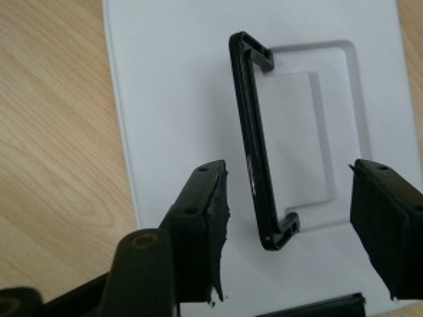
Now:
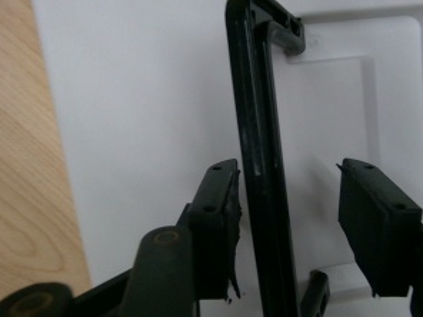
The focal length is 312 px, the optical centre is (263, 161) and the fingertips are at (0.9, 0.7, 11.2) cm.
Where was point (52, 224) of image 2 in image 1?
[106, 192]
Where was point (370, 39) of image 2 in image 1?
[314, 61]
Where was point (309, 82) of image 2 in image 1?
[278, 88]
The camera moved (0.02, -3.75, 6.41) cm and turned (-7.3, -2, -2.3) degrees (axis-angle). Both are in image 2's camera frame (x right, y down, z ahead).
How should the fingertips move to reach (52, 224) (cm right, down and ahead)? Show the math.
Same point in image 1: (106, 192)
Lens distortion: small
Corrected for the turn = (106, 192) rotated by (7.3, 2, 2.3) degrees = (120, 146)
Disparity in y = 146 - 224 = -78 px
Pixels from centre = 146 - 161 = -15 px
Depth = (focal length * move down - pixels from centre * move ahead) / disparity = (312 * (-3.75) - (-15) * 6.41) / (-78) = (-1170 - (-96.15)) / (-78) = -1073.85 / (-78) = 13.8 cm
Right of the camera = (x - centre x) * depth / focal length = (52 - 263) * 13.8 / 312 = -9.3 cm
Down from the camera = (y - centre y) * depth / focal length = (224 - 161) * 13.8 / 312 = 2.8 cm
Offset = (right, down, depth) - fingertips = (-9.3, 2.8, 13.8) - (0.9, 0.7, 11.2) = (-10.2, 2.1, 2.6) cm
Between the fingers? no
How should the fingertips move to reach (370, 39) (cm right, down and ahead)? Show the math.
Same point in image 1: (314, 61)
Lens distortion: small
Corrected for the turn = (314, 61) rotated by (7.3, 2, 2.3) degrees = (333, 17)
Disparity in x = 333 - 370 = -37 px
Pixels from centre = 333 - 263 = 70 px
Depth = (focal length * move right - pixels from centre * move ahead) / disparity = (312 * 0.02 - 70 * 6.41) / (-37) = (6.24 - 448.7) / (-37) = -442.46 / (-37) = 12.0 cm
Right of the camera = (x - centre x) * depth / focal length = (370 - 263) * 12.0 / 312 = 4.1 cm
Down from the camera = (y - centre y) * depth / focal length = (39 - 161) * 12.0 / 312 = -4.7 cm
Offset = (right, down, depth) - fingertips = (4.1, -4.7, 12.0) - (0.9, 0.7, 11.2) = (3.2, -5.4, 0.8) cm
Between the fingers? no
